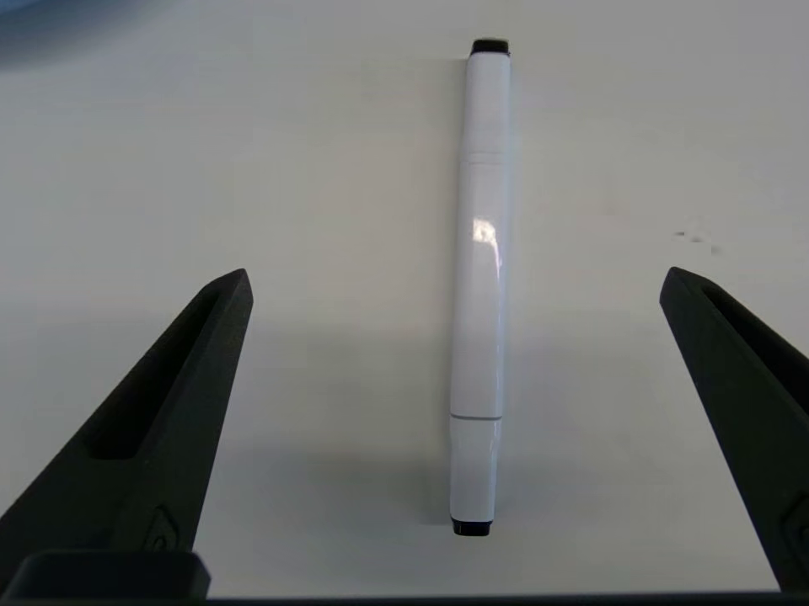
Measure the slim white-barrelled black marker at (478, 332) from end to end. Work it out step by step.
Actual span ≈ 15.7 cm
Edge pixels: (473, 534), (487, 39)
Span in the image = √((487 − 473)² + (534 − 39)²) = 495 px
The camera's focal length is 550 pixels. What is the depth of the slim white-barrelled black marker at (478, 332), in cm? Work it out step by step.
Depth = focal length × actual span ÷ span in the image = 550 × 15.7 ÷ 495 = 17.4 cm
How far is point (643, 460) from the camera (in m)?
0.180
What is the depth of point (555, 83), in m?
0.185
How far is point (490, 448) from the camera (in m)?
0.168
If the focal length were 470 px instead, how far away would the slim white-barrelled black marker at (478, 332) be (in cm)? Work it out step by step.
Depth = focal length × actual span ÷ span in the image = 470 × 15.7 ÷ 495 = 14.9 cm
